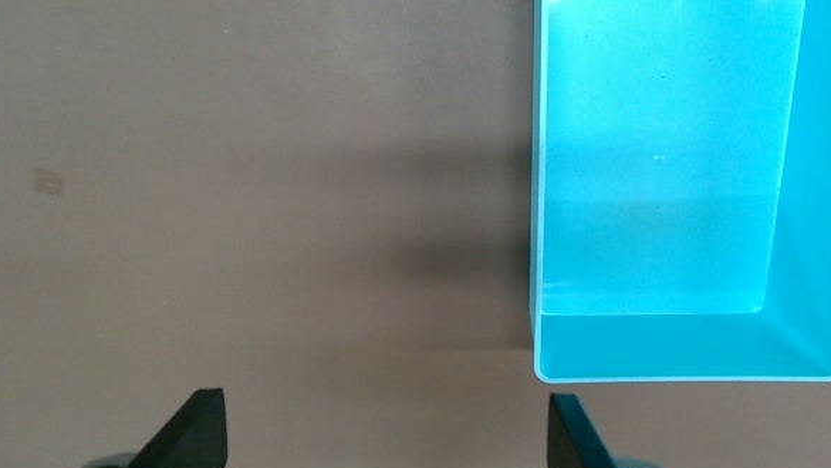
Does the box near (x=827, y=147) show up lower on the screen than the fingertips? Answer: No.
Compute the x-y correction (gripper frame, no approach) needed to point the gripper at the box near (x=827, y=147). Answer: Go 32.8 cm right and 7.6 cm up.
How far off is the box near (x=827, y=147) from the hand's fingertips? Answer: Looks like 43.3 cm.
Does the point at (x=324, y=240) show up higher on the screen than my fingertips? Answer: Yes.
